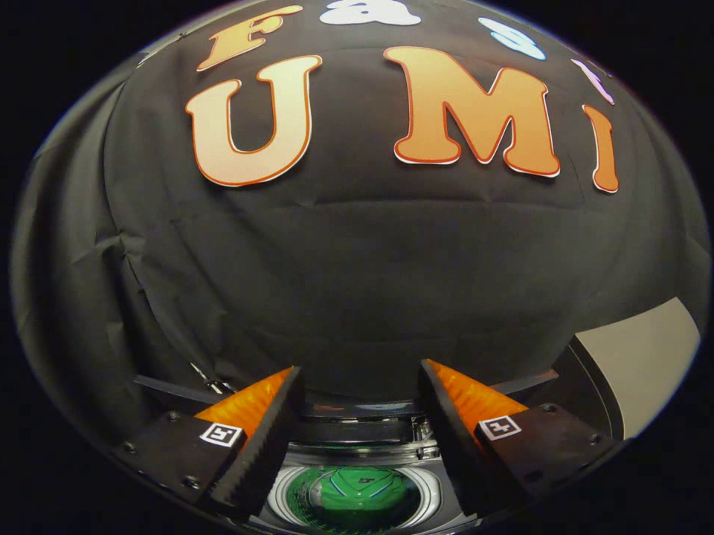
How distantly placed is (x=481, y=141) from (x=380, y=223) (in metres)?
0.292

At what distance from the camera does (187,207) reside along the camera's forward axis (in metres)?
0.481

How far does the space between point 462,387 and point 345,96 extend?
1.693 ft

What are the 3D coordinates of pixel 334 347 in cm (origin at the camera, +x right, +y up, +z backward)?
(-6.4, -25.6, -63.6)

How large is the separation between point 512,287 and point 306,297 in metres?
0.517

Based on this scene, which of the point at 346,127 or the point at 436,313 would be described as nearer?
the point at 346,127

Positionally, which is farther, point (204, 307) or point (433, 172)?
point (204, 307)

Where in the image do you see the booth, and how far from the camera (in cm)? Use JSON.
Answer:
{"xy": [352, 281], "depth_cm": 53.9}

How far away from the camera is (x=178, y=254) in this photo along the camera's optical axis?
0.538m

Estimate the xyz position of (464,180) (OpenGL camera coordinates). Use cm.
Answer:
(21.1, 19.7, -40.9)

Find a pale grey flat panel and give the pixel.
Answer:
[643,356]

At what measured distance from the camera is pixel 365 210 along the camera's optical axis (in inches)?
18.14

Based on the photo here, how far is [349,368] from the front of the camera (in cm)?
67.0

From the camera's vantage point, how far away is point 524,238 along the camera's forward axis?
0.447 m

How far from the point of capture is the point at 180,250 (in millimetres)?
536

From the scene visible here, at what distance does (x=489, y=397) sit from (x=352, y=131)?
0.476 meters

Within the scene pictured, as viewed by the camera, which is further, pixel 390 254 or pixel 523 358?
pixel 523 358

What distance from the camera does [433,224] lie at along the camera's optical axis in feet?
1.512

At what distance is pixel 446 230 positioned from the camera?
0.464 metres
